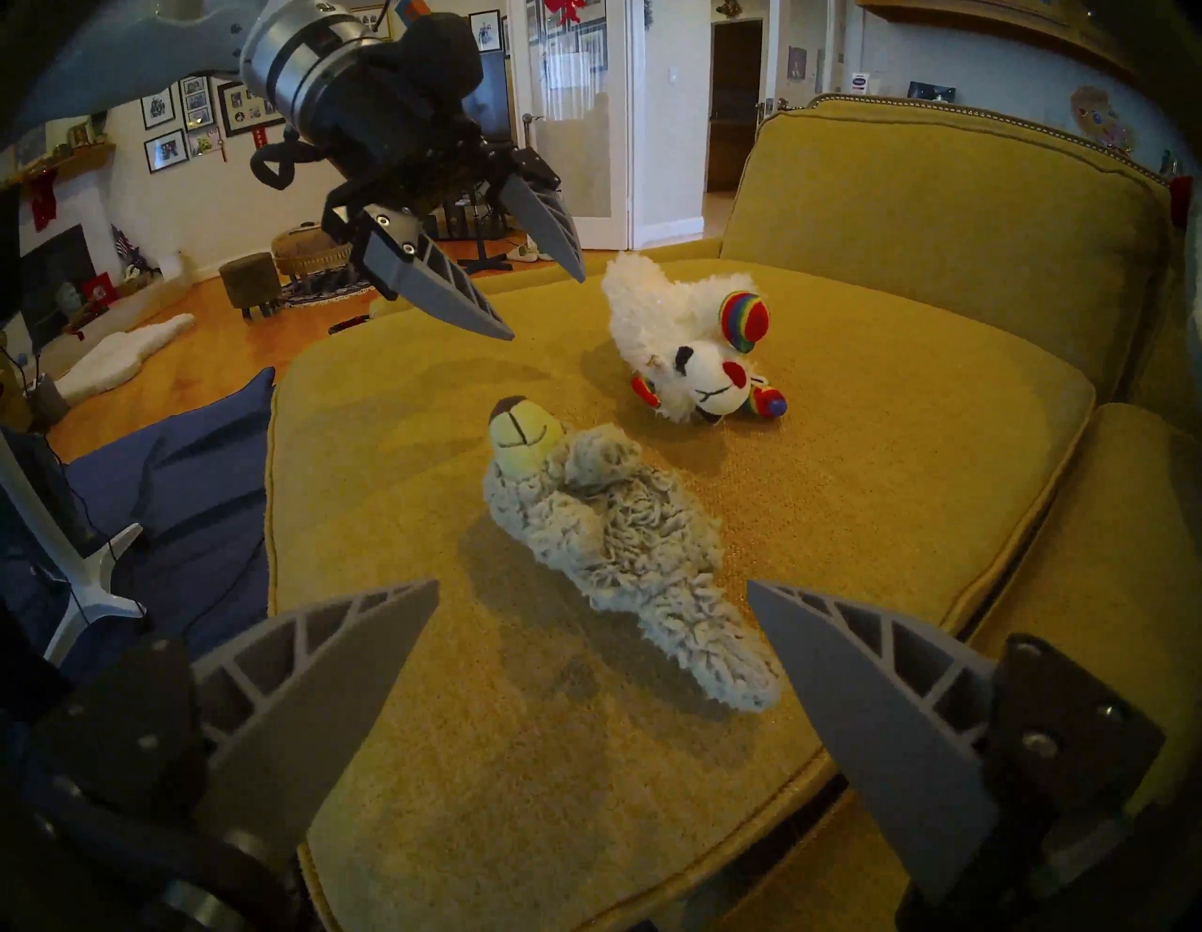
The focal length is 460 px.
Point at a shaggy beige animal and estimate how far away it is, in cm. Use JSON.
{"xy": [604, 527], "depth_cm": 16.1}
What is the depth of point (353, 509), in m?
0.236
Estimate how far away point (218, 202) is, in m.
3.370
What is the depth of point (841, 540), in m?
0.207
